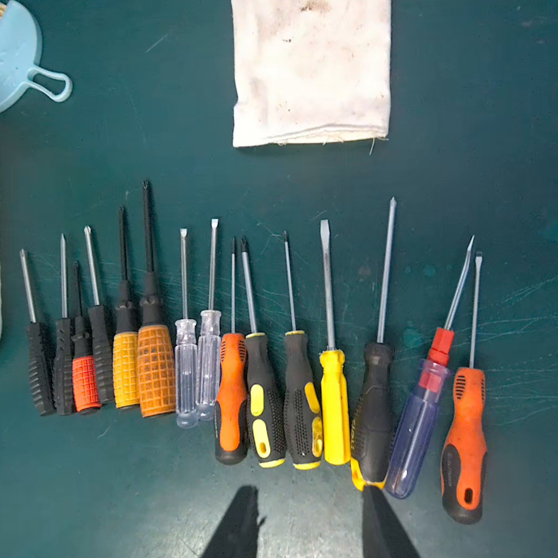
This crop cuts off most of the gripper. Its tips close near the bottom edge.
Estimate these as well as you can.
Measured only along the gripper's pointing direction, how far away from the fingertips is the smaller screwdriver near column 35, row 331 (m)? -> Looking down the gripper's axis, the fingertips are behind the smaller screwdriver near column 35, row 331 by 0.214 m.
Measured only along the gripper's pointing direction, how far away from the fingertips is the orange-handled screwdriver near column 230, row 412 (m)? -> Looking down the gripper's axis, the fingertips are behind the orange-handled screwdriver near column 230, row 412 by 0.138 m.
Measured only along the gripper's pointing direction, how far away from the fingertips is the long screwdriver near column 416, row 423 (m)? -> Looking down the gripper's axis, the fingertips are behind the long screwdriver near column 416, row 423 by 0.120 m.
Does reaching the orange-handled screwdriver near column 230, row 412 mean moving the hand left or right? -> The orange-handled screwdriver near column 230, row 412 lies to the gripper's left.
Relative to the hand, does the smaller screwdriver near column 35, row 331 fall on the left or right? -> For alignment with the smaller screwdriver near column 35, row 331, the direction of travel is left.
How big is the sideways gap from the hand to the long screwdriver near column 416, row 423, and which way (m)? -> Measured sideways from the fingers, the position of the long screwdriver near column 416, row 423 is 0.069 m right.
